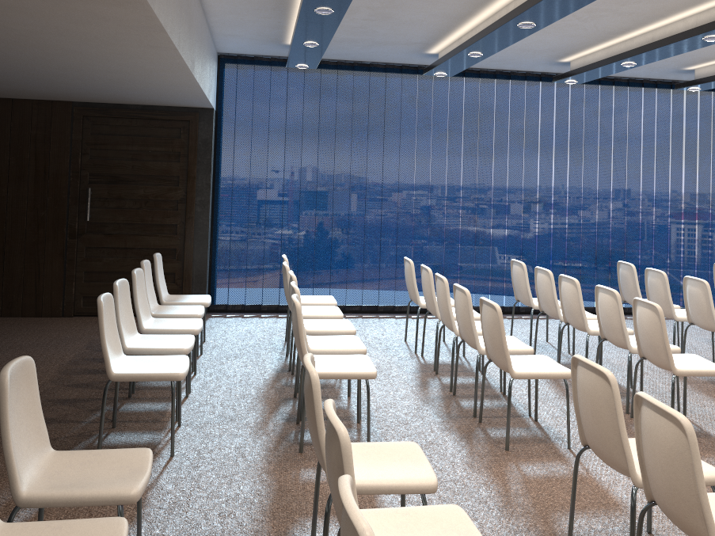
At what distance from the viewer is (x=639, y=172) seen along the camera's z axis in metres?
9.12

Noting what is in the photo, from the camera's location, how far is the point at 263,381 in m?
5.86

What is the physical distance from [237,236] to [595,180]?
15.3ft

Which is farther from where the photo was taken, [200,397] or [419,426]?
[200,397]

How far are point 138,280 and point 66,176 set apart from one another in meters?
2.92

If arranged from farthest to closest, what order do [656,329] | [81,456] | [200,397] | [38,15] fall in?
1. [200,397]
2. [656,329]
3. [38,15]
4. [81,456]

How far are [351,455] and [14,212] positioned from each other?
22.7ft

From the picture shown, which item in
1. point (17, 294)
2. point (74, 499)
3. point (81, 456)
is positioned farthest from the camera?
point (17, 294)

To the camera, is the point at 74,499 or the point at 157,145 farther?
the point at 157,145

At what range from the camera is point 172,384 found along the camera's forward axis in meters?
4.27

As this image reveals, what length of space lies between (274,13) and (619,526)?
4.76m

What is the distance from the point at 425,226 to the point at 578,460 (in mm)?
5558

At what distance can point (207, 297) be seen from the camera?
694cm

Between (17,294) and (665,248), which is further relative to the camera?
(665,248)

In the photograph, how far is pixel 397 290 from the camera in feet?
28.9

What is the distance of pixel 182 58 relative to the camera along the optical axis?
4652 mm

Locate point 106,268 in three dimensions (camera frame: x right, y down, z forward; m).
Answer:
(-2.88, 0.00, 8.10)

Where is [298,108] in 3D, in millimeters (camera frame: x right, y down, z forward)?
(-725, -1961, 8376)

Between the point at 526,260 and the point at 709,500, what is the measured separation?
6.33 m

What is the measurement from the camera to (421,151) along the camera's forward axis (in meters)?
8.64

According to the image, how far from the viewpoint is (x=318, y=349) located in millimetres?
4985

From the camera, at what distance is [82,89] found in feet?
21.8

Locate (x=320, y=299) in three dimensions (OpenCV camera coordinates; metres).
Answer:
(-0.37, 0.31, 7.09)
